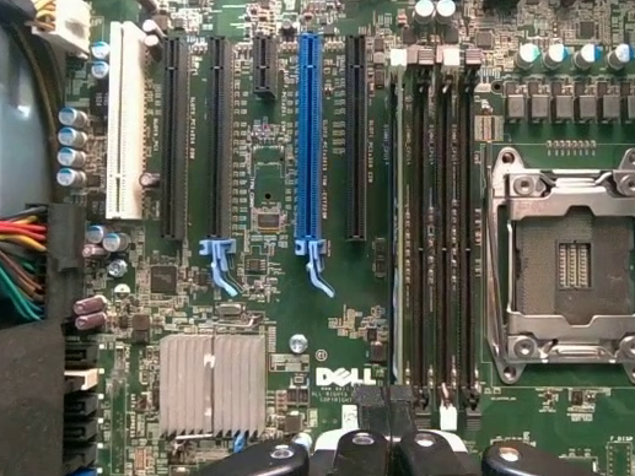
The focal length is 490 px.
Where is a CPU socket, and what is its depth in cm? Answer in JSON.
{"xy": [576, 272], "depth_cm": 21.3}
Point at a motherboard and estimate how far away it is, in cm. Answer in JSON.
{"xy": [276, 258], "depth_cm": 21.8}
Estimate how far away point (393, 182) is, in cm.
20.7
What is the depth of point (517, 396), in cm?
21.2
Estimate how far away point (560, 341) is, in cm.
20.8
